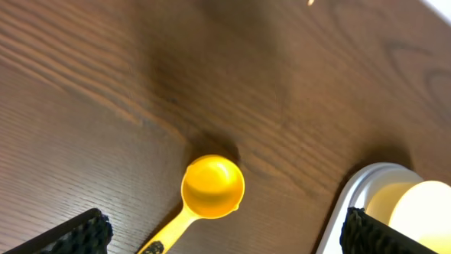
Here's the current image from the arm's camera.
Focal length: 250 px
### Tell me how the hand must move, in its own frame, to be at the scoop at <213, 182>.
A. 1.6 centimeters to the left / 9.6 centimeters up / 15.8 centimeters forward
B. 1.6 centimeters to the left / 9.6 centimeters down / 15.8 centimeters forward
B

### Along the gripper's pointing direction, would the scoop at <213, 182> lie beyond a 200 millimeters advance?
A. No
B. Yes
A

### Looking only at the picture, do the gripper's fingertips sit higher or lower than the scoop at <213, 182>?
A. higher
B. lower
B

